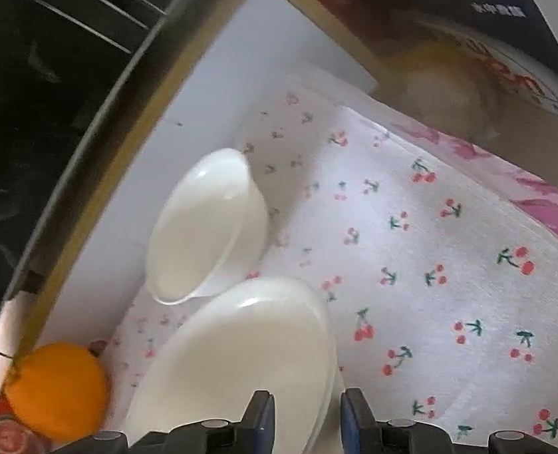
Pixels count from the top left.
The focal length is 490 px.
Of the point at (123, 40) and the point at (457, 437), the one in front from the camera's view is the point at (457, 437).
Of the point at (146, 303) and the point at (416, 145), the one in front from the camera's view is the point at (416, 145).
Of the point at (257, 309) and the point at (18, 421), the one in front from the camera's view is the point at (257, 309).
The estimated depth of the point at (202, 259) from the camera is 374 mm.
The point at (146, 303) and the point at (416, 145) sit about 286 mm from each other.
